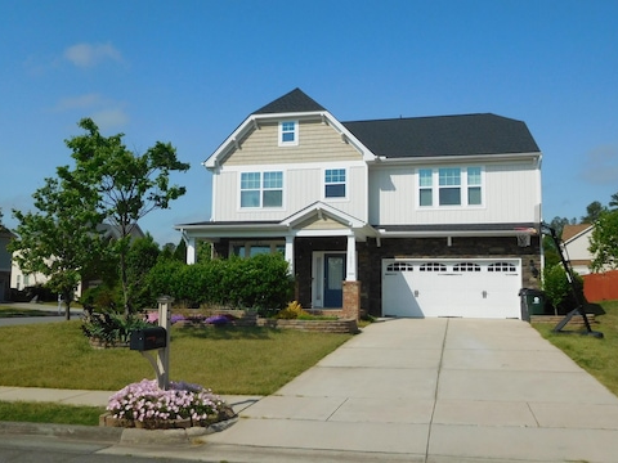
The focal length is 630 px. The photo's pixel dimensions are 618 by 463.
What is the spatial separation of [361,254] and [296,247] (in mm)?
2360

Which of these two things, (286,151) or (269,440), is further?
(286,151)

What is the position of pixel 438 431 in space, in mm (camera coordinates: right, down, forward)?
(1617, 2503, 7935)

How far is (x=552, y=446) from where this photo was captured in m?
7.18

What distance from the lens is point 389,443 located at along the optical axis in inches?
293

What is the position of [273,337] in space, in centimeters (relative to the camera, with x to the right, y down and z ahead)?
(-91, 273, 1629)

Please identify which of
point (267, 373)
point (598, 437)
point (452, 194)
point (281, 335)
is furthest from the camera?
point (452, 194)

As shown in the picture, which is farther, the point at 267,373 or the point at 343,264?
the point at 343,264

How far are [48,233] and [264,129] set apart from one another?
9.49 m

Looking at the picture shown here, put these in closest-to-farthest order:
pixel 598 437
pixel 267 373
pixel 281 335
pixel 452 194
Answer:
pixel 598 437
pixel 267 373
pixel 281 335
pixel 452 194

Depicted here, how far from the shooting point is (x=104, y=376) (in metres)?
11.6

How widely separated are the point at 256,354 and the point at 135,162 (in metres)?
5.79

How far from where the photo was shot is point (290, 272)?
66.2 ft

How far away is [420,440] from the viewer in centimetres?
753

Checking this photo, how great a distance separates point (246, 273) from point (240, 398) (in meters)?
9.46

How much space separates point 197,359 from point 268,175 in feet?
37.8

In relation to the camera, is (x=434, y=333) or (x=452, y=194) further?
(x=452, y=194)

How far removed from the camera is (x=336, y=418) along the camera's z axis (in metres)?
8.72

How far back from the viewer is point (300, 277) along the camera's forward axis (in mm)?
23092

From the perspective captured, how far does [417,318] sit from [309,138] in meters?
7.57

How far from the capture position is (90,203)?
16.2 meters

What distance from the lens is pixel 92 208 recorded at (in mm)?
16225

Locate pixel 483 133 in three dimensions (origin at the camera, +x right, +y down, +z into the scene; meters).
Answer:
(6.63, -3.75, 24.16)
